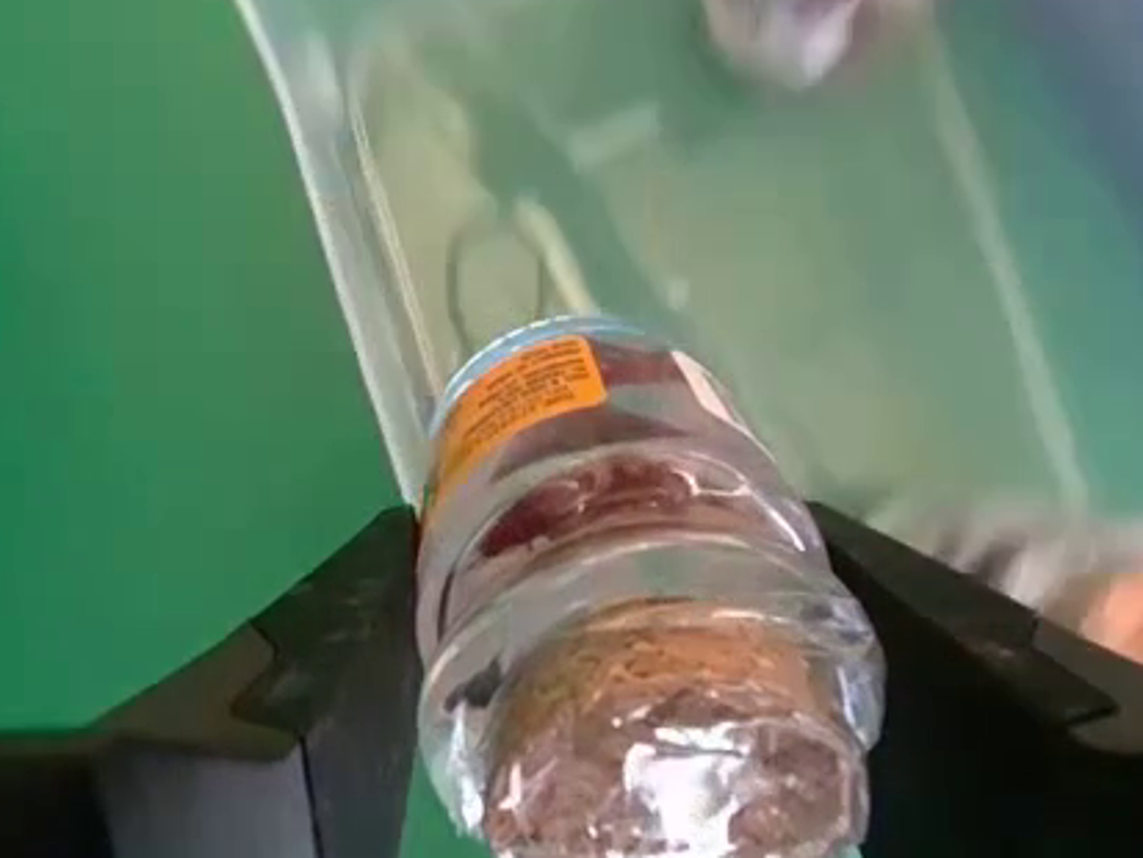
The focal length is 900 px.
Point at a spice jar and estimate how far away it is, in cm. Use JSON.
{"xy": [651, 701], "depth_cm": 6.8}
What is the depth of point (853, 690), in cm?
7.2
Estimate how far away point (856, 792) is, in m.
0.071
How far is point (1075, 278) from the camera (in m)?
0.176
